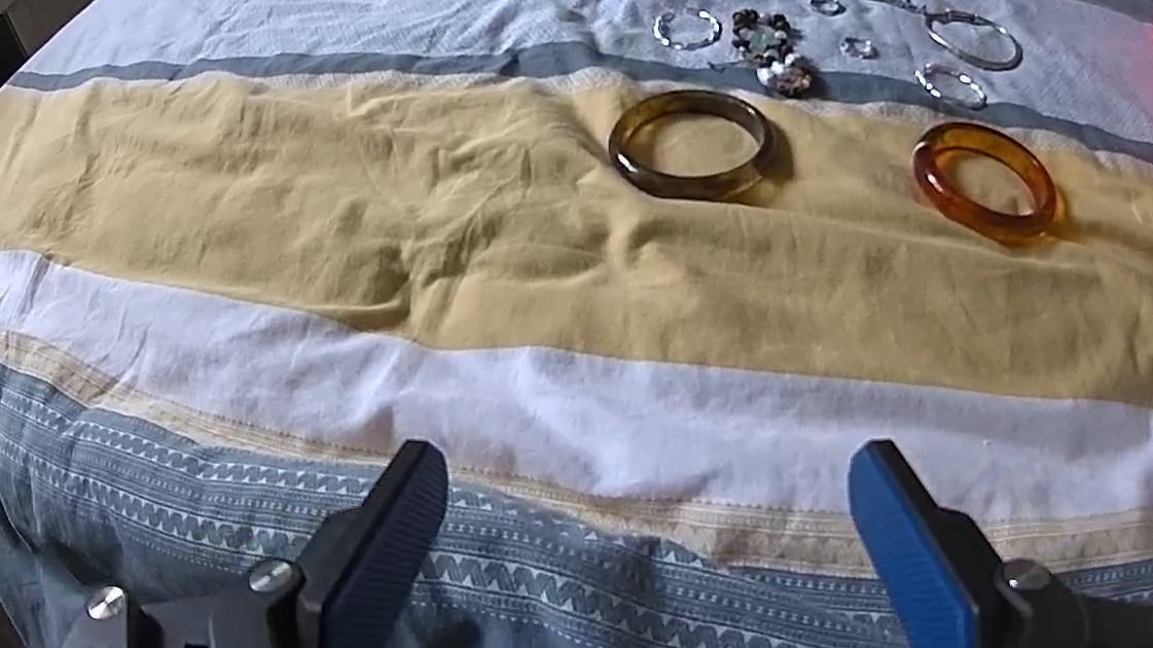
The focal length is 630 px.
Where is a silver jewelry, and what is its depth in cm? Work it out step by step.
Pixel: (667, 19)
Edges: (653, 28), (722, 28)
Apparent size = 722 − 653 = 69 px
True size ≈ 4.1 cm
Distance = focal length × true size ÷ apparent size = 630 × 4.1 ÷ 69 = 37.4 cm
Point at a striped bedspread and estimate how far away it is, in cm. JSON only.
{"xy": [300, 209], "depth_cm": 27.3}
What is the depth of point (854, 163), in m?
0.274
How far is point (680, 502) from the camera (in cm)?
18.3
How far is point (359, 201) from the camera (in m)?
0.274
